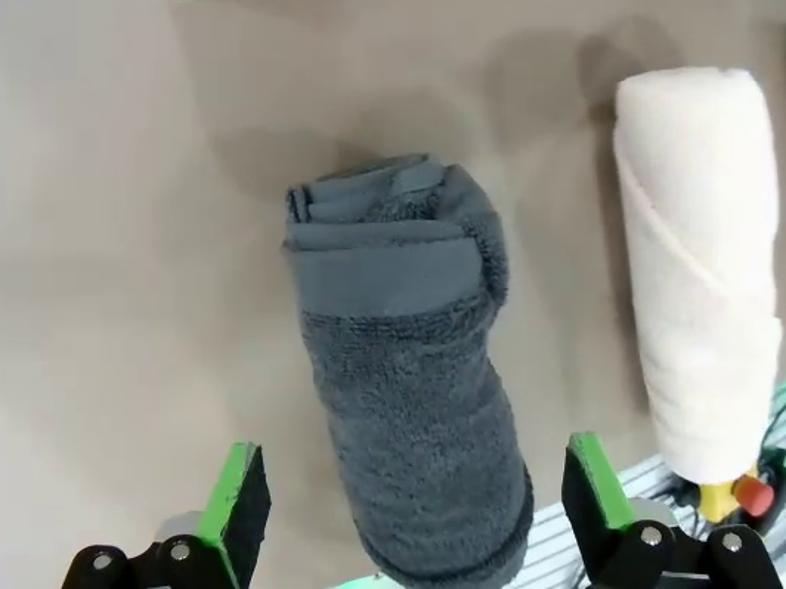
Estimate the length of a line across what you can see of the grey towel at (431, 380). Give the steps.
Real span ≈ 6.4 cm
Edge pixels: (322, 403), (494, 367)
Span in pixels = √((494 − 322)² + (403 − 367)²) = 176 px
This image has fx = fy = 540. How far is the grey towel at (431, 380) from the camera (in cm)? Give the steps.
Depth = focal length × real span / span in pixels = 540 × 6.4 / 176 = 19.6 cm
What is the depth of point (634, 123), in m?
0.21
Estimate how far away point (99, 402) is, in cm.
22.1
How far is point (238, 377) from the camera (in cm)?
23.5
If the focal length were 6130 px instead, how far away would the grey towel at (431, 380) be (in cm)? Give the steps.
Depth = focal length × real span / span in pixels = 6130 × 6.4 / 176 = 222.9 cm
